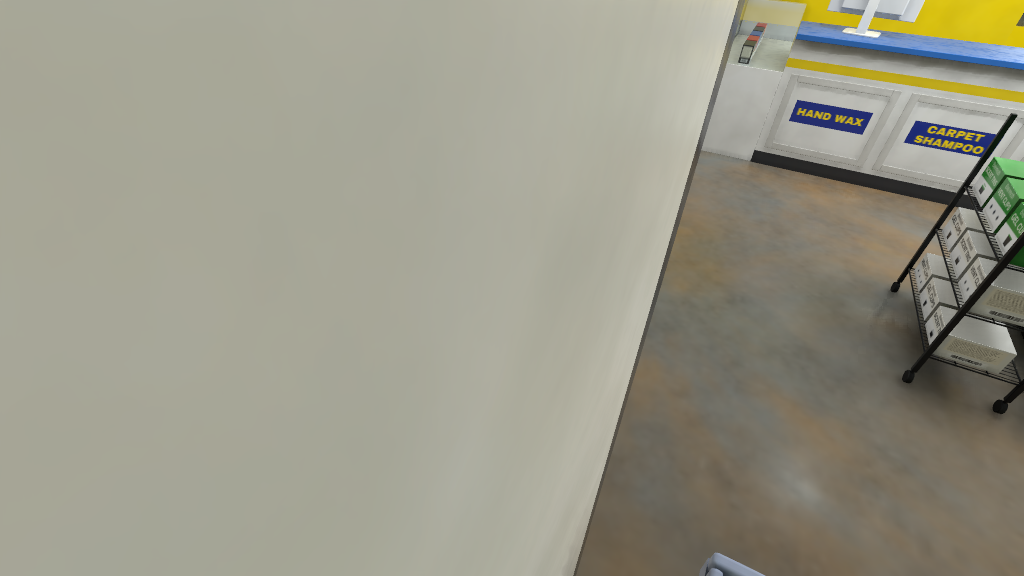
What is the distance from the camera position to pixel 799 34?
11.115 ft

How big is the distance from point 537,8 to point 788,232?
11.752 feet

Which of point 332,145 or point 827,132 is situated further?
point 827,132

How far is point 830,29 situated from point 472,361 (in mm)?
4526

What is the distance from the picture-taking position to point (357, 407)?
0.330 ft

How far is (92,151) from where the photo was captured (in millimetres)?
46

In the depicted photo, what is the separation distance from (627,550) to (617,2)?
1.778 meters

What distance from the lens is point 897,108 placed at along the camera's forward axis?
3400 millimetres

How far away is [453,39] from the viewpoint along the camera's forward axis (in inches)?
3.53

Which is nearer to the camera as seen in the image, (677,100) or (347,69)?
(347,69)

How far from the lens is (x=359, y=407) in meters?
0.101

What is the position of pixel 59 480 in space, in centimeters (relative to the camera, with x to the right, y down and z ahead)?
(-4.9, 2.1, 5.3)

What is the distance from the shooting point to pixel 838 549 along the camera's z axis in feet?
5.391

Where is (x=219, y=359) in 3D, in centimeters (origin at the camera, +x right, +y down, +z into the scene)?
(-4.0, 1.0, 6.6)

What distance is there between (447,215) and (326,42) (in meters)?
0.047

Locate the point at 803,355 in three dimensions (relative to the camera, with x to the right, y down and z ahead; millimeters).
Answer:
(1394, 323, 2337)

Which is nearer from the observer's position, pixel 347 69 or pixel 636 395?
pixel 347 69

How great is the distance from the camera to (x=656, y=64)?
0.797ft

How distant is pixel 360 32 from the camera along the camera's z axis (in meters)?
0.070

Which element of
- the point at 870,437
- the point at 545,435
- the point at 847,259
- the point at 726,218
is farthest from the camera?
the point at 726,218

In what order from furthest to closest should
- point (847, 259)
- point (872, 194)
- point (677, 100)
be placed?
point (872, 194) > point (847, 259) > point (677, 100)

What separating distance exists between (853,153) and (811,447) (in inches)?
108.21

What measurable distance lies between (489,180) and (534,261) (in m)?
0.056
